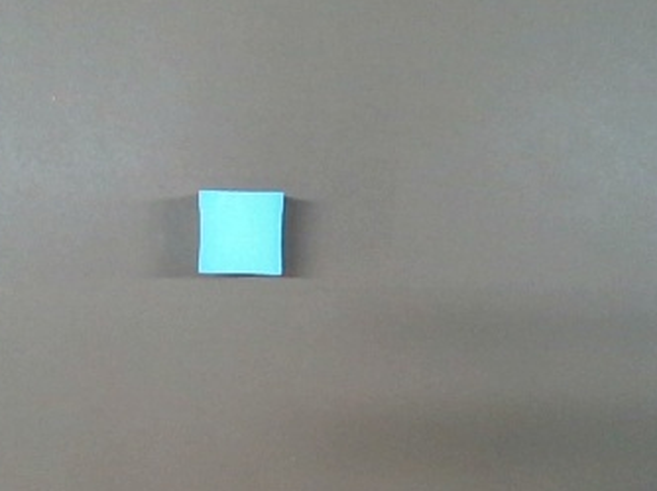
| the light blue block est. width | 2.3in |
